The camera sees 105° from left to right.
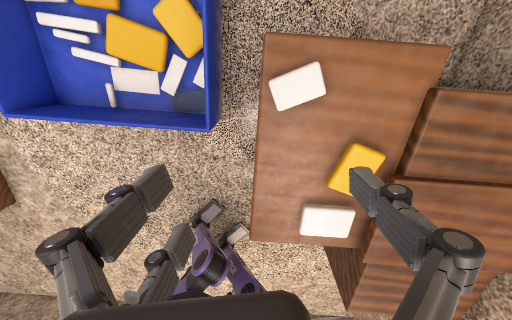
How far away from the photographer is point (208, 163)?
3.215 ft

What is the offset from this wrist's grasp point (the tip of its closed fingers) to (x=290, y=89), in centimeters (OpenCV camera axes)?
(6.8, -17.3, 26.6)

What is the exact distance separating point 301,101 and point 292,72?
6.2 cm

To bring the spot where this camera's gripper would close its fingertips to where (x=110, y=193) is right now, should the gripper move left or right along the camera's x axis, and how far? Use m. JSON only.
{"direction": "left", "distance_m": 0.086}

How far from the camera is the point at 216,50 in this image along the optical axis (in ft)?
2.263

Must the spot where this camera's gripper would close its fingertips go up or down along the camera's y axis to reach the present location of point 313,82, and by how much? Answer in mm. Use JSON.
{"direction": "up", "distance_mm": 185}

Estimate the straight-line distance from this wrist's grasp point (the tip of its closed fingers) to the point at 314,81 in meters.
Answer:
0.339

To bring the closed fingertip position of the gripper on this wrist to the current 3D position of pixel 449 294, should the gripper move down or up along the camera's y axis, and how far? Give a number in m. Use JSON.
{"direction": "down", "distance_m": 0.019}

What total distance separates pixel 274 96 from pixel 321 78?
0.101 metres

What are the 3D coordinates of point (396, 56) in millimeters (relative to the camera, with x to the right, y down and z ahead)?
(285, -210, 404)

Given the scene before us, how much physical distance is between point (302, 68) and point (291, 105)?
75 millimetres

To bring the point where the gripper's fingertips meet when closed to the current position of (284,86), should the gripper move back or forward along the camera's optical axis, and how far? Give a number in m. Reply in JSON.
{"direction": "forward", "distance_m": 0.264}

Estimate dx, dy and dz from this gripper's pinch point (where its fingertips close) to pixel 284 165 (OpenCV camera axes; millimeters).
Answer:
(68, -11, 358)

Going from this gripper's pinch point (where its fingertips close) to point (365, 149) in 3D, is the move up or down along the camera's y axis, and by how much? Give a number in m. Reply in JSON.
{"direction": "up", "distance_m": 0.049}

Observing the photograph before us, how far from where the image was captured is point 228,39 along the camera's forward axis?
0.764 meters

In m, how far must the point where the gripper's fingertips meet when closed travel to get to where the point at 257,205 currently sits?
0.423

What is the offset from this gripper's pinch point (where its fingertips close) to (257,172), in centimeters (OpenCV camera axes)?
(-0.1, 0.7, 36.8)

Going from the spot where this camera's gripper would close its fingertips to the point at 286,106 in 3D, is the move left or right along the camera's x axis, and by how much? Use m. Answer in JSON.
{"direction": "right", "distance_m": 0.062}

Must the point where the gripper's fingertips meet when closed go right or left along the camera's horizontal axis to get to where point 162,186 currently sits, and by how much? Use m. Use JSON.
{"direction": "left", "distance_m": 0.068}

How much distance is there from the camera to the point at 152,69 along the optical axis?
2.541 ft
